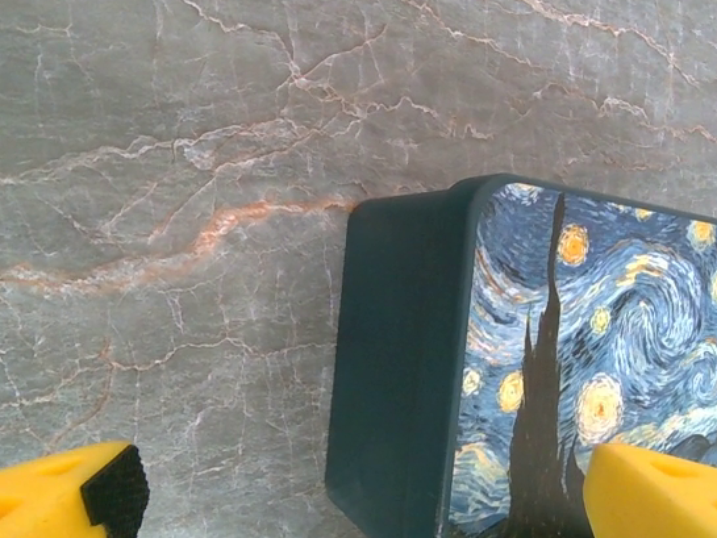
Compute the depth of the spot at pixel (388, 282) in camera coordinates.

17.0 cm

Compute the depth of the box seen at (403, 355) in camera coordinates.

15.8 cm

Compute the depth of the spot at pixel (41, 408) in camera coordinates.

15.5 cm

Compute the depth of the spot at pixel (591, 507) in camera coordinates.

9.2 cm

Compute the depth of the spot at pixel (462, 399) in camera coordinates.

13.6 cm

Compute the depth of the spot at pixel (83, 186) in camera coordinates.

15.8 cm

